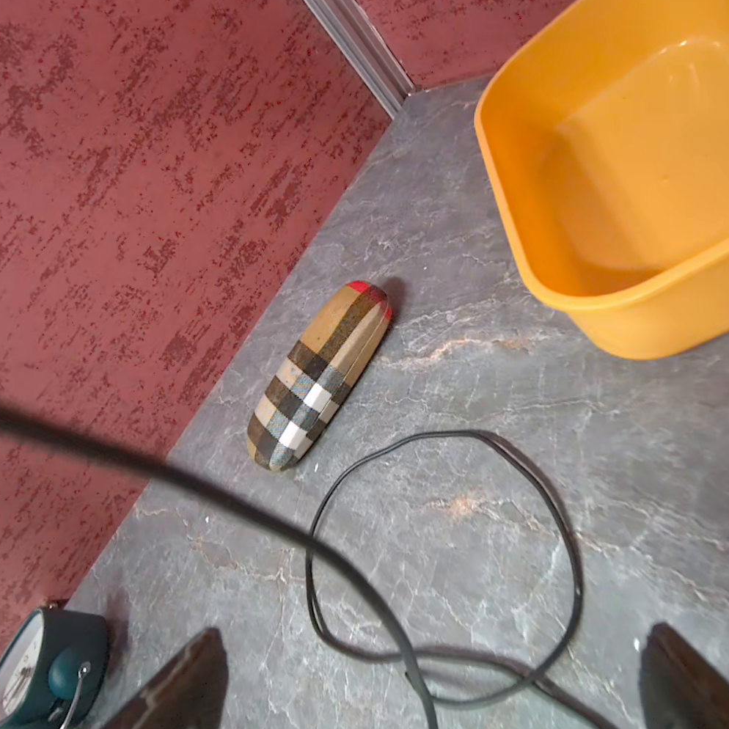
Right now, the plaid case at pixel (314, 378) is 12 inches from the gripper tips.
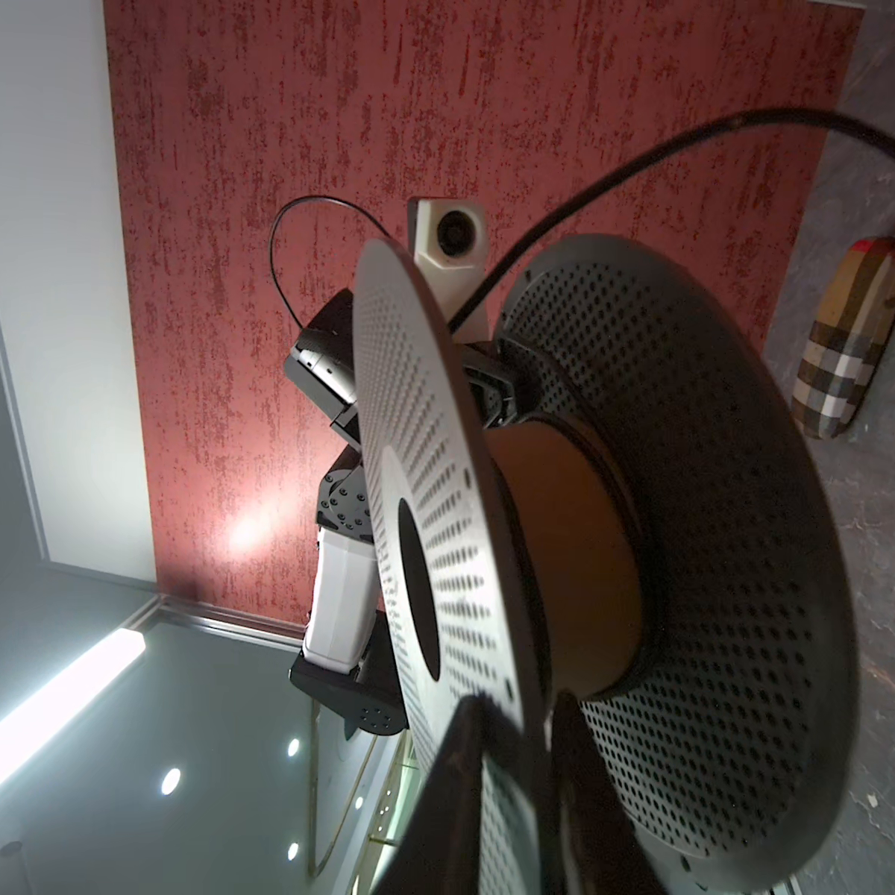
Right now, the grey spool at pixel (726, 740) is 3 inches from the gripper tips.
